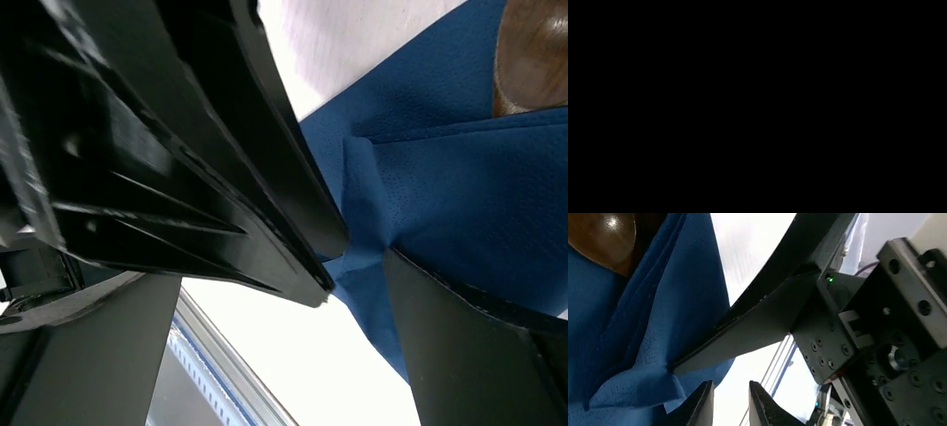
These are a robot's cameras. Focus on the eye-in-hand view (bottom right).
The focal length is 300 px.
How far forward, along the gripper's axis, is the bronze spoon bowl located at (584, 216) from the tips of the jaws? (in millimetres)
Estimated 27 mm.
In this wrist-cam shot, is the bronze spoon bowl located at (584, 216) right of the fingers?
No
